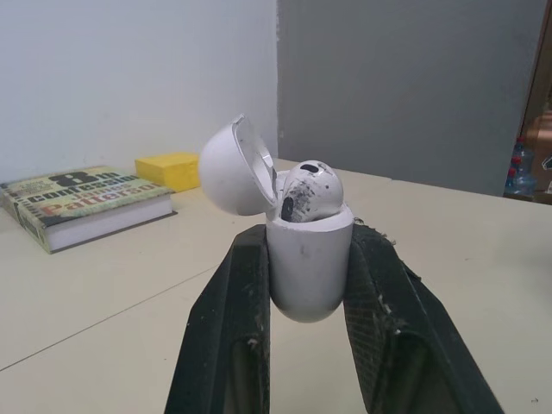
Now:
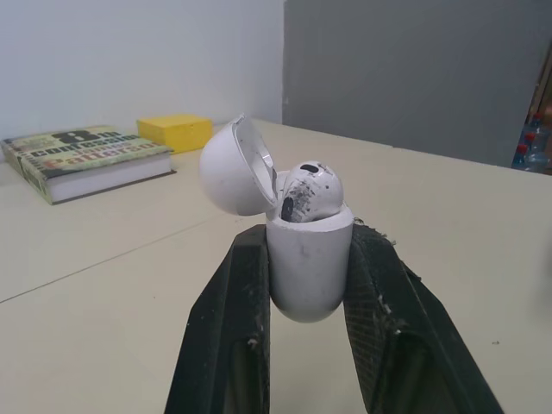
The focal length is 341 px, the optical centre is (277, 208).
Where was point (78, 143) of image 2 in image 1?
[77, 186]
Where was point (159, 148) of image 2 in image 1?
[160, 190]
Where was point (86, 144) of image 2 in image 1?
[85, 187]
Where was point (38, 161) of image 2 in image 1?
[36, 207]
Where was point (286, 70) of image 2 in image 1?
[281, 105]
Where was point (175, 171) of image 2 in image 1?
[176, 212]
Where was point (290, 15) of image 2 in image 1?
[283, 53]
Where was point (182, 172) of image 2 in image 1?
[183, 213]
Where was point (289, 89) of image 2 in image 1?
[284, 123]
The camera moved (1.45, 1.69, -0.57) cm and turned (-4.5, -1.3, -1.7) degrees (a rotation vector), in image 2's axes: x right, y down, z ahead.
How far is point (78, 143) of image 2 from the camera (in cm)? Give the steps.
Same point in image 1: (77, 186)
Lens distortion: small
Without the rotation = (77, 186) rotated by (4.5, 1.3, 1.7) degrees = (87, 154)
Shift in y = 154 - 143 = 11 px
Pixels from centre = 154 - 208 = -54 px
Depth = (focal length * move down - pixels from centre * move ahead) / shift = (341 * 1.69 - (-54) * (-0.57)) / 11 = (576.29 - 30.78) / 11 = 545.51 / 11 = 49.6 cm
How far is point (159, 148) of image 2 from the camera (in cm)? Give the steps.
Same point in image 1: (160, 190)
Lens distortion: small
Without the rotation = (160, 190) rotated by (4.5, 1.3, 1.7) degrees = (169, 160)
Shift in y = 160 - 148 = 12 px
Pixels from centre = 160 - 208 = -48 px
Depth = (focal length * move down - pixels from centre * move ahead) / shift = (341 * 1.69 - (-48) * (-0.57)) / 12 = (576.29 - 27.36) / 12 = 548.93 / 12 = 45.7 cm
